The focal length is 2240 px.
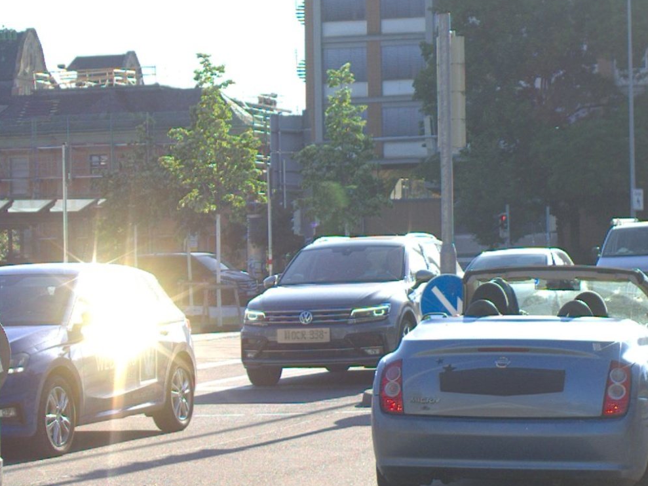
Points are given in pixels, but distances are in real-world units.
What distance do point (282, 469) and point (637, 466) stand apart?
12.7 ft

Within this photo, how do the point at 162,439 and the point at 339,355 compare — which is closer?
the point at 162,439

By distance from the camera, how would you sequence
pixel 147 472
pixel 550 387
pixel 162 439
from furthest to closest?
pixel 162 439, pixel 147 472, pixel 550 387

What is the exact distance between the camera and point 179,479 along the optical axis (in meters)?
14.7

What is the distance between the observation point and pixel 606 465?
40.0ft

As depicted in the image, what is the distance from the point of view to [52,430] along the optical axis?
16324 millimetres

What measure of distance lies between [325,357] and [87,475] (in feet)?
32.1

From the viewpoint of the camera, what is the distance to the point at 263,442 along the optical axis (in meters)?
17.5

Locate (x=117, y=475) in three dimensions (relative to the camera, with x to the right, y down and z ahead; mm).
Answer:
(-1388, 1550, 15028)

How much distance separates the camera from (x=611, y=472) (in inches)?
480

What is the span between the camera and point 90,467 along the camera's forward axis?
15.6 meters

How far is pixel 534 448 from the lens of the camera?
40.0 feet

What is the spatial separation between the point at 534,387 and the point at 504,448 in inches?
14.8

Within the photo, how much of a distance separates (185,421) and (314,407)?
2207mm

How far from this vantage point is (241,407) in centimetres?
2184

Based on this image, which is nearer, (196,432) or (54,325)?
(54,325)

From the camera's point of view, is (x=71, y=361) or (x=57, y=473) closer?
(x=57, y=473)

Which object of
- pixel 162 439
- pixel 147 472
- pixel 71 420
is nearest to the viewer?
pixel 147 472

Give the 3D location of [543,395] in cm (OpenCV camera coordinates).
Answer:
(121, 83, 1240)

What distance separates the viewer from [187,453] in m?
16.7

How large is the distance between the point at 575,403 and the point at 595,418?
14 centimetres

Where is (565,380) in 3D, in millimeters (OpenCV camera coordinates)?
(1303, 735, 12165)

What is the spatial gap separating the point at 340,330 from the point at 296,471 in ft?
30.8
